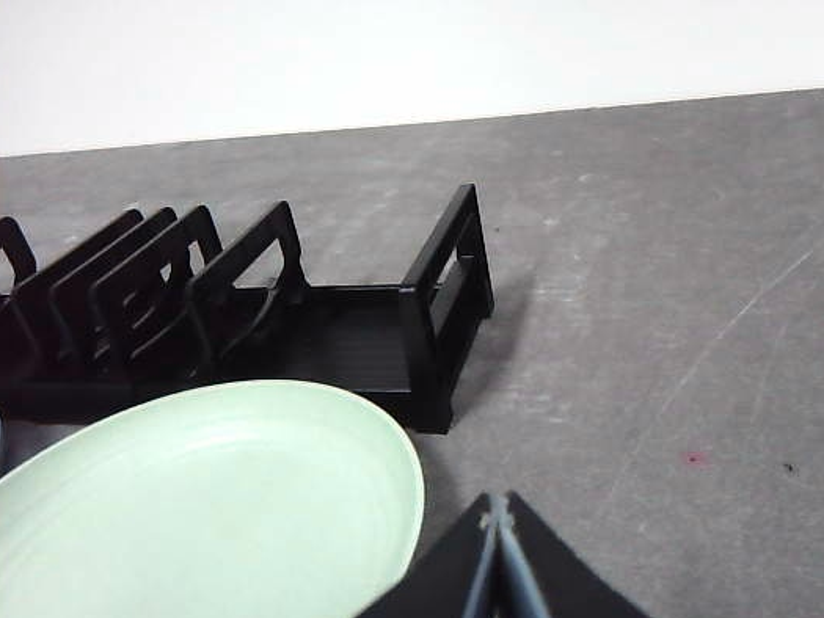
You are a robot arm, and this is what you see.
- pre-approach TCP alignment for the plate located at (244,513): left: 11.1 cm, down: 9.7 cm
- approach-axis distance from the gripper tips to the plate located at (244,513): 15.2 cm
